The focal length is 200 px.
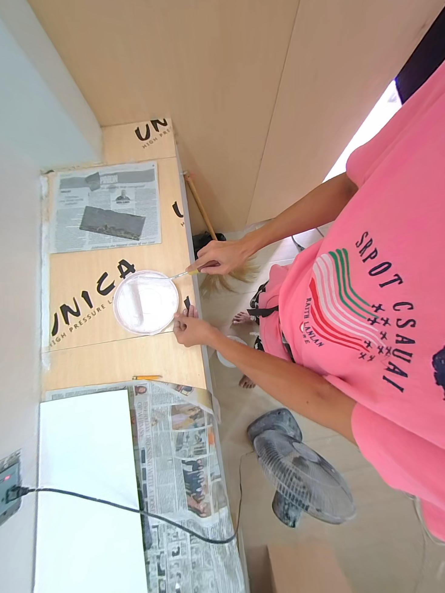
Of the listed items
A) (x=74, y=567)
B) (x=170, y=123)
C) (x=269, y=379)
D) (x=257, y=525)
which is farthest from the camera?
(x=257, y=525)

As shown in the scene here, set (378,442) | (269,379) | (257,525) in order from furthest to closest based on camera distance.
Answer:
1. (257,525)
2. (269,379)
3. (378,442)

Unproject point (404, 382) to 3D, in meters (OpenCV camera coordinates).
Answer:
(0.171, 0.081, 0.184)

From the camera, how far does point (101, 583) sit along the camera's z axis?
0.43m

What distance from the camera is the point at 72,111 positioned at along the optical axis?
1.914 feet

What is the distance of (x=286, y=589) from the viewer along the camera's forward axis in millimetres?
965

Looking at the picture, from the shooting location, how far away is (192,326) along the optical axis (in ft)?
1.55

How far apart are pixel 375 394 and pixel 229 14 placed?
0.80 m

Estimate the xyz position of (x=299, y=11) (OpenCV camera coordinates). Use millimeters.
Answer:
(211, -787, 539)

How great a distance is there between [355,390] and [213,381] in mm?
1091

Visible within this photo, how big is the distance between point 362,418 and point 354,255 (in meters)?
0.20

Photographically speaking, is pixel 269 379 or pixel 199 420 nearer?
pixel 269 379

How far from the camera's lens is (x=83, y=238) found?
0.57 meters

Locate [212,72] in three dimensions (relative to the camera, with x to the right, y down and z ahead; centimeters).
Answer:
(-2.9, -63.0, 55.0)

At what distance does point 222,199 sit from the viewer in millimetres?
1080

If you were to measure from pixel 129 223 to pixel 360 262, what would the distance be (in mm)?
591

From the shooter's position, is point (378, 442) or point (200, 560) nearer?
point (378, 442)

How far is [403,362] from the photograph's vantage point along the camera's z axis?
187 mm

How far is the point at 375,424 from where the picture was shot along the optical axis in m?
0.22

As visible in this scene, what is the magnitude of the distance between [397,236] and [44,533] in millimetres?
823

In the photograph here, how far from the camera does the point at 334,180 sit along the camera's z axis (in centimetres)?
37.1

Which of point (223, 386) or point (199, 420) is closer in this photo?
point (199, 420)

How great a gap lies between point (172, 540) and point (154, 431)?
237mm
